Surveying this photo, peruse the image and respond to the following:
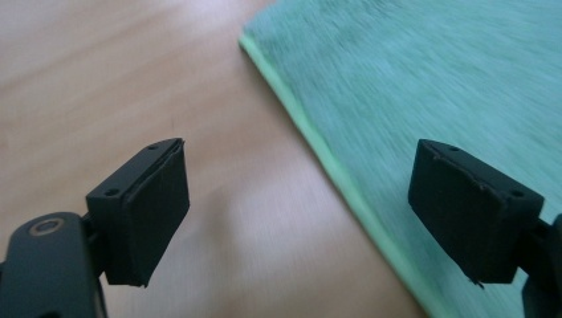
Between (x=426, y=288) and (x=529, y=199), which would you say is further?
(x=426, y=288)

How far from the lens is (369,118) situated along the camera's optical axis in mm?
130

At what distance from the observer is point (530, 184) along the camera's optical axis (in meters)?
0.11

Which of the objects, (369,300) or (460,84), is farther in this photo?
(460,84)

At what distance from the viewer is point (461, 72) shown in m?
0.14

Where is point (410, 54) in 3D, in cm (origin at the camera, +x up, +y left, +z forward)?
(5.2, -6.6, 14.4)

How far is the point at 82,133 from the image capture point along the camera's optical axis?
0.14m

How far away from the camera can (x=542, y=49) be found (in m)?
0.14

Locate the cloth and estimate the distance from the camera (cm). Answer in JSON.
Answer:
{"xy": [424, 85], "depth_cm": 13.6}

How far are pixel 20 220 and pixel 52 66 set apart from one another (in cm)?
8.5

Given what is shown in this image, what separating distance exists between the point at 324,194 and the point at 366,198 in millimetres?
17

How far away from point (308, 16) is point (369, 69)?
0.152 ft

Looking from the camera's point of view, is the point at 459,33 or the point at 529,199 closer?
the point at 529,199

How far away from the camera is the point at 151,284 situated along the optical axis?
10.6cm

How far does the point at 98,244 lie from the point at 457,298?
0.349 feet

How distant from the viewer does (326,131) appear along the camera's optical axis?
0.13 meters

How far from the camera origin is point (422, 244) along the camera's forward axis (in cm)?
10.3

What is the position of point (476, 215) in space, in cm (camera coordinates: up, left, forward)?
(-1.4, -4.8, 7.0)
